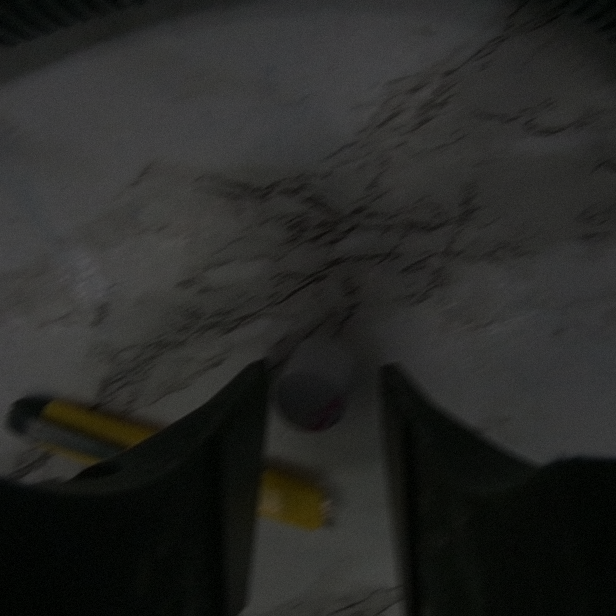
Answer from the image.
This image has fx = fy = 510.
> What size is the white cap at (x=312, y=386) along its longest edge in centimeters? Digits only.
2.9
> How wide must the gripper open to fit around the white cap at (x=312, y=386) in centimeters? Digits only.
2.0
